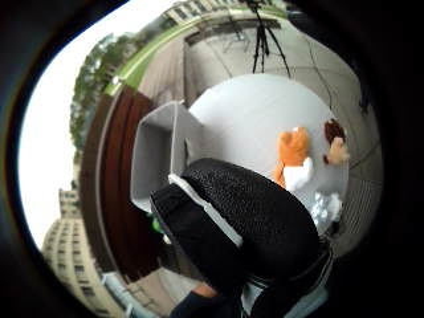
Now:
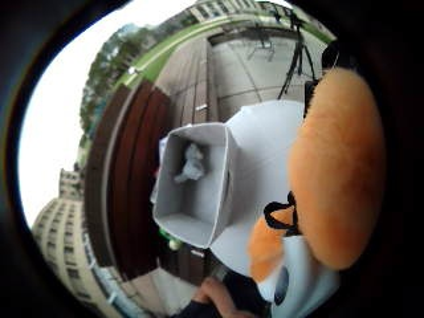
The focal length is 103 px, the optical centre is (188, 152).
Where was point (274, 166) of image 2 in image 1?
[237, 133]
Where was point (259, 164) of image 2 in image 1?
[221, 135]
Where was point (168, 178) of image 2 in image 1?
[144, 162]
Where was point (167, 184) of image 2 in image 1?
[143, 167]
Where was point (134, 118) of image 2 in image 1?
[119, 123]
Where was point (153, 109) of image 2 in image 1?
[136, 112]
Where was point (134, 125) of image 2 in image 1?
[119, 129]
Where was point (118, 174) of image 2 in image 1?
[109, 176]
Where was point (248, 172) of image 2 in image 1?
[212, 144]
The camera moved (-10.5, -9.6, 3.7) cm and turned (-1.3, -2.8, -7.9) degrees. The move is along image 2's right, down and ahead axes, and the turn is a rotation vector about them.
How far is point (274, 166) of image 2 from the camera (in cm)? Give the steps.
Match in image 1: (237, 133)
Lens distortion: too large to triangulate
Estimated depth ≈ 28.5 cm
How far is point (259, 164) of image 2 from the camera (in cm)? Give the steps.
Match in image 1: (221, 135)
Lens distortion: too large to triangulate
Estimated depth ≈ 31.8 cm
